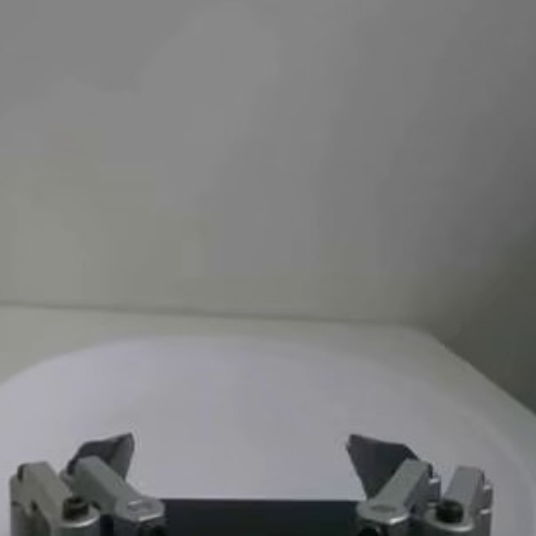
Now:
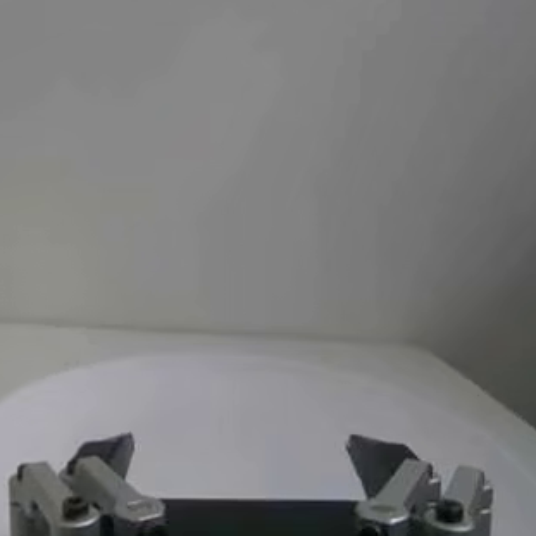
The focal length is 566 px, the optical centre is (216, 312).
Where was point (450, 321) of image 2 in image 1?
[448, 303]
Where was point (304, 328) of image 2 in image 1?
[302, 310]
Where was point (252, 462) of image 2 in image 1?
[249, 445]
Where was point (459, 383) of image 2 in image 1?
[455, 365]
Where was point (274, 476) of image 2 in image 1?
[271, 458]
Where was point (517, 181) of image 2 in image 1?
[516, 163]
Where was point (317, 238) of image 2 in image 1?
[316, 221]
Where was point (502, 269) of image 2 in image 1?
[500, 251]
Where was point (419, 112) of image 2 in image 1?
[418, 94]
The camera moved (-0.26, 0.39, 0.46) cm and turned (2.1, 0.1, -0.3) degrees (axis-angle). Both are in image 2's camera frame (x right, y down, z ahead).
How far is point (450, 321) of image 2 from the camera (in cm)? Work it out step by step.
Match in image 1: (448, 303)
Lens distortion: small
With the camera's turn undone = (448, 303) rotated by (-2.1, -0.1, 0.3) degrees = (447, 325)
Parallax in y = 325 − 321 = 4 px, too small to triangulate
Depth ≈ 67.9 cm
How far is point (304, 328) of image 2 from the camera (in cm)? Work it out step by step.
Match in image 1: (302, 310)
Lens distortion: small
With the camera's turn undone = (302, 310) rotated by (-2.1, -0.1, 0.3) degrees = (301, 331)
Parallax in x = 301 − 304 = -3 px, too small to triangulate
Depth ≈ 66.4 cm
